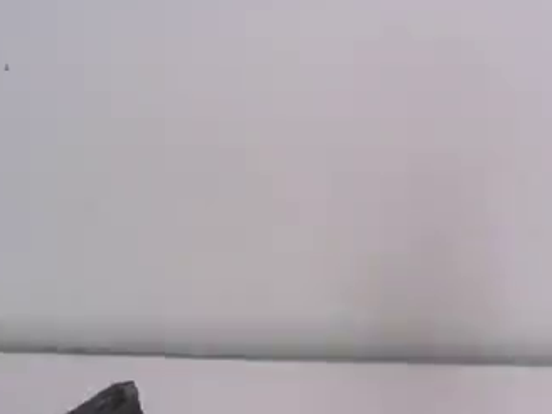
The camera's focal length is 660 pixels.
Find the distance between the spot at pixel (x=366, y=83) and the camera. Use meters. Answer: 0.499 m.
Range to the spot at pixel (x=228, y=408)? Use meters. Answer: 0.595 m.
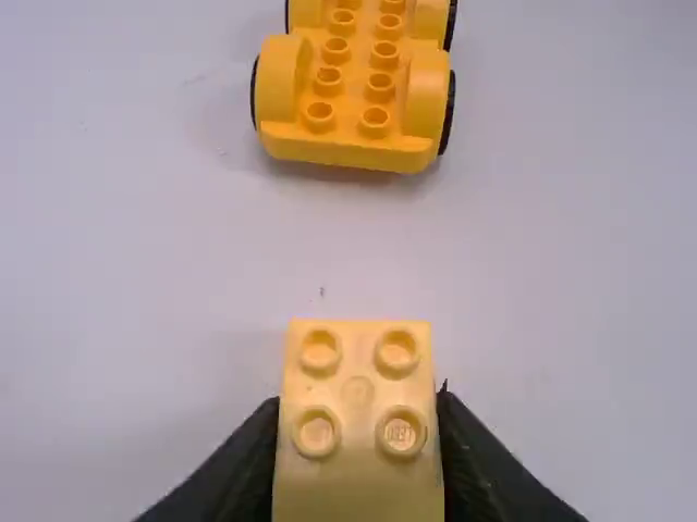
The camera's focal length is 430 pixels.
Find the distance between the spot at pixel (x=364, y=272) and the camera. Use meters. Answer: 0.123 m.
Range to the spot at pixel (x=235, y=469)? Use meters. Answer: 0.063 m.
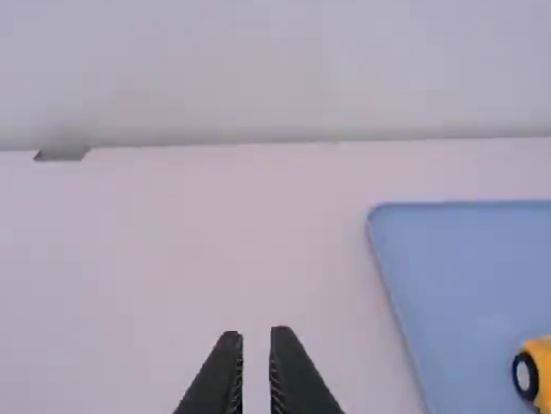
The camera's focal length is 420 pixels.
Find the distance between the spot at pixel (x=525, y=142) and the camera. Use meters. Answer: 0.577 m.
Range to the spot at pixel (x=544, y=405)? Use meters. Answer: 0.256 m.
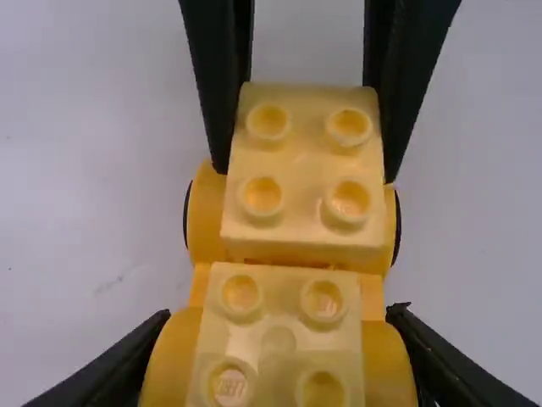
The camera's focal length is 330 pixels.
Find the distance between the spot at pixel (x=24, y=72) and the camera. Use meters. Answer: 0.166 m.
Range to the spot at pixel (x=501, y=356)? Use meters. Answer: 0.097 m.
